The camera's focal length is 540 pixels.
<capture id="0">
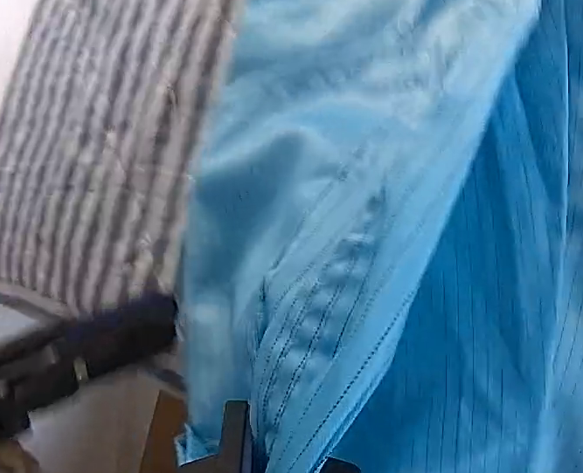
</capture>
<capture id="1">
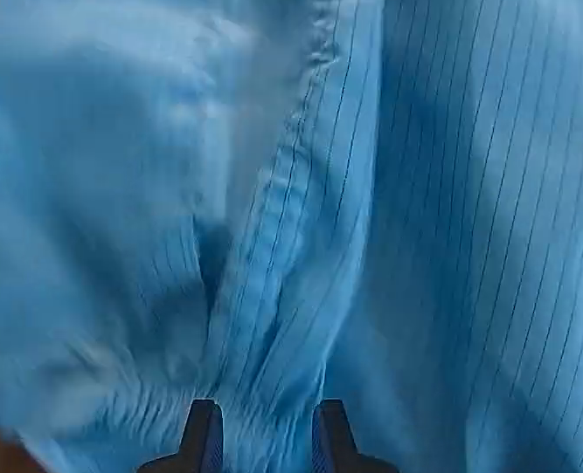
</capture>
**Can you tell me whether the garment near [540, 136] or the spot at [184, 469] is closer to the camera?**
spot at [184, 469]

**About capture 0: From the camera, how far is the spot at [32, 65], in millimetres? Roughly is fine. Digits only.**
450

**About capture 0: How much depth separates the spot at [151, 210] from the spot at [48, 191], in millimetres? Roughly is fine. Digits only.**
67

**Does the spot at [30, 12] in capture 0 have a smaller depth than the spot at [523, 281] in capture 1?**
no

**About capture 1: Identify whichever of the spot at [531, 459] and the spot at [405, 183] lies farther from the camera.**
spot at [405, 183]

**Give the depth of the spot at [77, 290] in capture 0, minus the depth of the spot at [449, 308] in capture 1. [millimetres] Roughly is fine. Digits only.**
209

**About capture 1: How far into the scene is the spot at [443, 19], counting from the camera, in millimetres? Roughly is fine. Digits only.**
148

